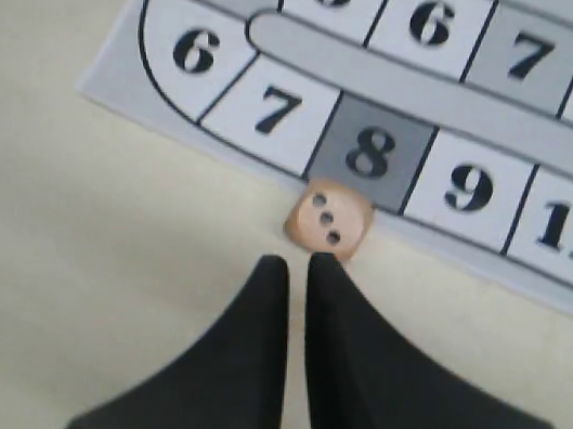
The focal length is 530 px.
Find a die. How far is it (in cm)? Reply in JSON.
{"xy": [330, 218], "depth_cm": 20.9}
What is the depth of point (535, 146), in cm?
23.9
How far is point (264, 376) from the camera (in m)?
0.07
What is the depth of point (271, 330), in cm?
8.3
